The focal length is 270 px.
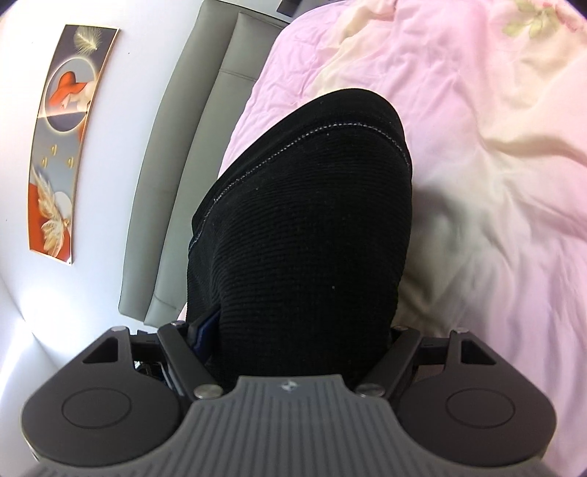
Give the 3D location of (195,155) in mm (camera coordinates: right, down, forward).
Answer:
(-440, -423, 1160)

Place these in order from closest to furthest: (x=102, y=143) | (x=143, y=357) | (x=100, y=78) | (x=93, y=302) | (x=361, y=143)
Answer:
(x=143, y=357) → (x=361, y=143) → (x=100, y=78) → (x=102, y=143) → (x=93, y=302)

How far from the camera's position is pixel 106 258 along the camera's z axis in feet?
5.09

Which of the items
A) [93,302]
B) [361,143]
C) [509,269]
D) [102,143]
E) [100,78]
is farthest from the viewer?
[93,302]

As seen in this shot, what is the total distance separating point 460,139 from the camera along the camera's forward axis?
0.583 feet

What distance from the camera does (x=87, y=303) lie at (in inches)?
67.46

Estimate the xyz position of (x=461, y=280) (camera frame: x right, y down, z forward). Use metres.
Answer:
(0.110, 0.021, 0.155)

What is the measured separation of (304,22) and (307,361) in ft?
2.87

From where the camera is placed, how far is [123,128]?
1.17m

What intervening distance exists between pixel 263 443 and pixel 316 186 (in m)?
0.08

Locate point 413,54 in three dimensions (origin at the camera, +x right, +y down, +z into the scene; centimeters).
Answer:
(13.0, -20.8, 22.3)

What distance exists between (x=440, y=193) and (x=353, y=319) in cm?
15.7

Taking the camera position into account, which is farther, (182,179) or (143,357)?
(182,179)

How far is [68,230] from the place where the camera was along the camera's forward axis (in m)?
1.39

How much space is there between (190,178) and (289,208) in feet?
4.09

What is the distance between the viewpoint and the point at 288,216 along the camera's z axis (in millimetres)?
91

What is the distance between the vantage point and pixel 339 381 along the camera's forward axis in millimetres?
61

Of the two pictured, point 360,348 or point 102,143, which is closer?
point 360,348

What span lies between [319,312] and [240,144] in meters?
0.86

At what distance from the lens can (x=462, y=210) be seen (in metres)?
0.17

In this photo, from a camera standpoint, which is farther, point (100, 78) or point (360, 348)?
point (100, 78)

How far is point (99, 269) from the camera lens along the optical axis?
1.59m

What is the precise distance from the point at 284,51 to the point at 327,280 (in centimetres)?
83.3
